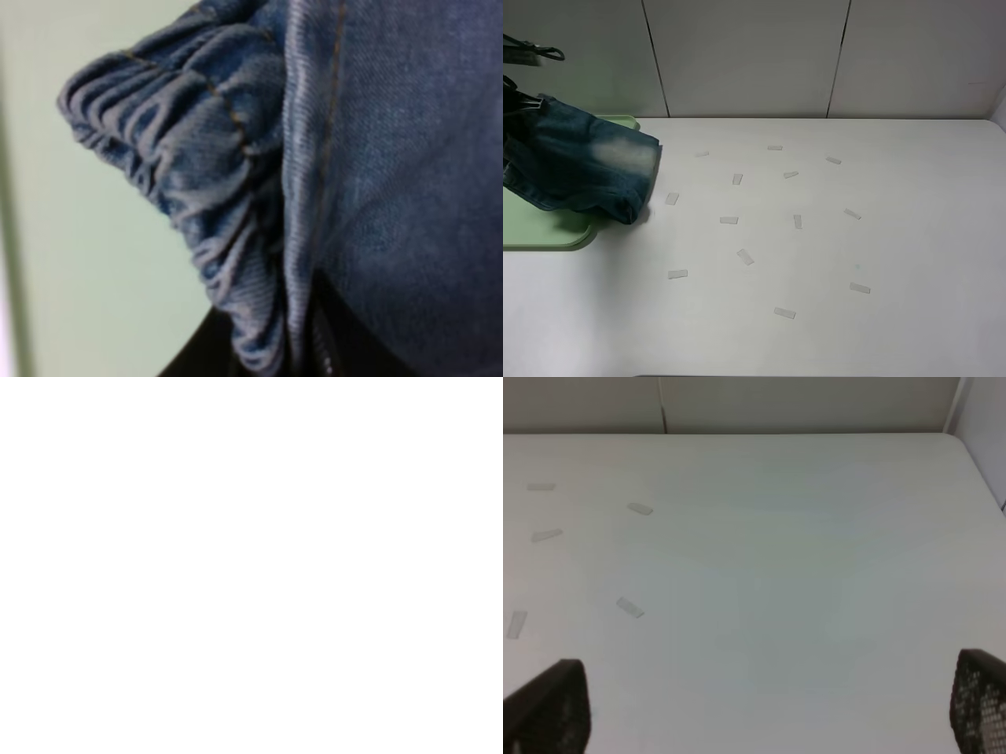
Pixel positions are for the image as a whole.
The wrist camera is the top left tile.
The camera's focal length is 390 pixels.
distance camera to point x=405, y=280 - 0.116m
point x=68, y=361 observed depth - 0.221m
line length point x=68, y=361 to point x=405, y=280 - 0.197m
